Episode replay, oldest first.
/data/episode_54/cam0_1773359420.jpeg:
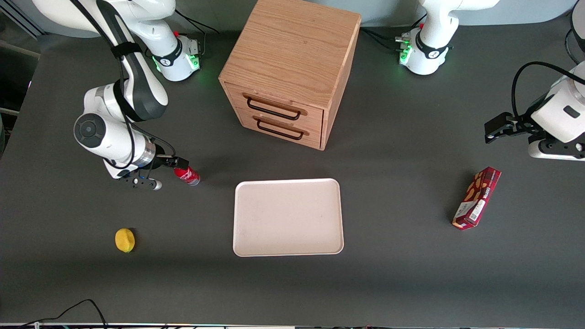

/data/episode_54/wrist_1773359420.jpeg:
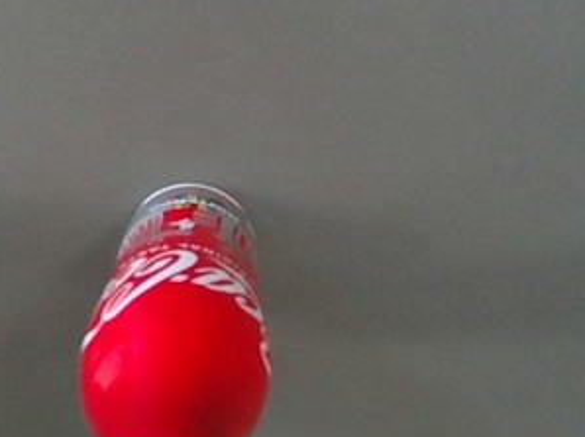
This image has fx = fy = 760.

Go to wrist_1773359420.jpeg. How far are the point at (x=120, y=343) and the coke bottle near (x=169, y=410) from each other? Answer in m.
0.028 m

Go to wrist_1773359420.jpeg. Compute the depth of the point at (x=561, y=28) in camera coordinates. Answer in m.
0.295 m

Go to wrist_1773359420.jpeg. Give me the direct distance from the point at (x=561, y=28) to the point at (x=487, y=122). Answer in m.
0.043 m

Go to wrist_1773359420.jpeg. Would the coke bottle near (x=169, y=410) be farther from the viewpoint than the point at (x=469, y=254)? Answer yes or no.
no

